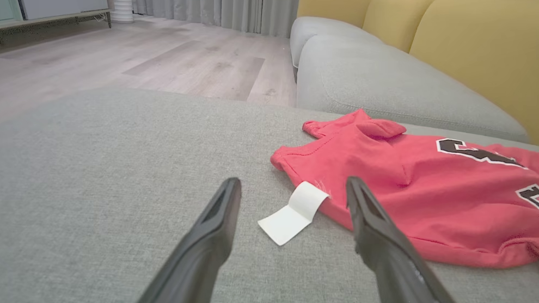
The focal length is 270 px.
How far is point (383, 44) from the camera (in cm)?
137.3
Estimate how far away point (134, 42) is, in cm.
205.6
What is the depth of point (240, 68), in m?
1.872
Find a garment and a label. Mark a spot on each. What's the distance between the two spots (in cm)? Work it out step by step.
Garment: pixel (433, 196), depth ≈ 21.3 cm
Label: pixel (292, 212), depth ≈ 21.0 cm
Difference in the image plane ≈ 11.4 cm
Depth difference = 21.3 - 21.0 = 0.3 cm
Total distance = √(difference in the image plane² + depth difference²) = √(11.4² + 0.3²) = 11.4 cm
